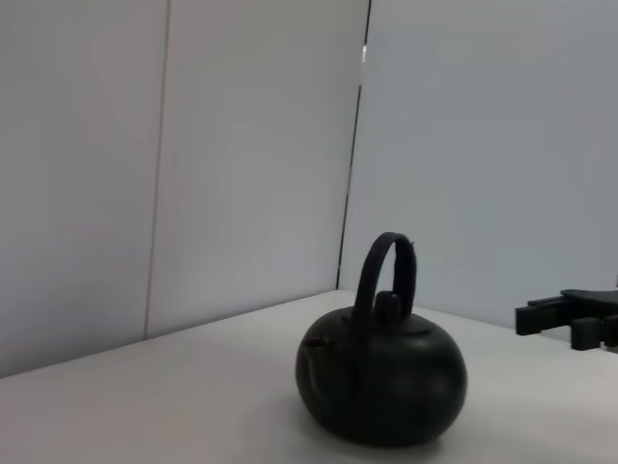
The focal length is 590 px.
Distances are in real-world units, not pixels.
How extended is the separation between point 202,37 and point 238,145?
134mm

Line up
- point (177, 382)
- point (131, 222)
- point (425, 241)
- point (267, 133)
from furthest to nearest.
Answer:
1. point (425, 241)
2. point (267, 133)
3. point (131, 222)
4. point (177, 382)

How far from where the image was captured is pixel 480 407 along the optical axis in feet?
1.774

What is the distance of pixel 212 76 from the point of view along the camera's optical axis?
658 millimetres

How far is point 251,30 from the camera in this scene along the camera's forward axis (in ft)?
2.298

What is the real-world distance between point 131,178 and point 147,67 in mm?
110

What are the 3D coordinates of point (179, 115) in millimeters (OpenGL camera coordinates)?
(-131, 126, -627)

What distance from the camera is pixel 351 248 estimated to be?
0.974 m

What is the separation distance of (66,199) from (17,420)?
0.644 feet

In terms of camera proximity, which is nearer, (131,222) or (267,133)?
(131,222)

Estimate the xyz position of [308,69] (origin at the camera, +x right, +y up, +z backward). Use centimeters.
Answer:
(0.8, 22.8, -81.2)

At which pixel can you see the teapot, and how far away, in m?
[381, 382], 0.415 m

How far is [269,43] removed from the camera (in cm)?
73.2

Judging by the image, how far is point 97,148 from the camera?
0.549m

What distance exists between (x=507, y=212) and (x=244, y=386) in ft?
1.623

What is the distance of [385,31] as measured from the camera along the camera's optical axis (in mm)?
923

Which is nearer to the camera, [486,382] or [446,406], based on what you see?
[446,406]

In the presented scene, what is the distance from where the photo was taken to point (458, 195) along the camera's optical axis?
87.8 cm
